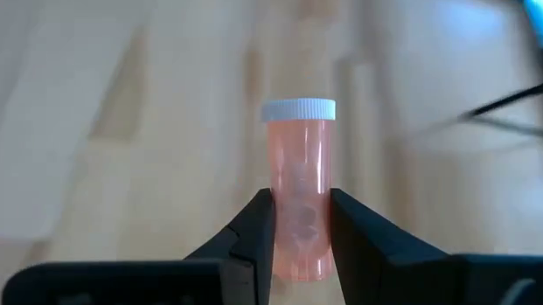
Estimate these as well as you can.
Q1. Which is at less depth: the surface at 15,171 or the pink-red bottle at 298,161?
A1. The pink-red bottle at 298,161.

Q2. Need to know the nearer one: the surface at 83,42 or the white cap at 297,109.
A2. The white cap at 297,109.

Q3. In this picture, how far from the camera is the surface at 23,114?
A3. 188 millimeters.

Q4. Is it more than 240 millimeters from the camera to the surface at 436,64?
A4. Yes.

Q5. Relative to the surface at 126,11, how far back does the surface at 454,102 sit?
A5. 118 millimeters.

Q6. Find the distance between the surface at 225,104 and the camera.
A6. 241 millimeters.

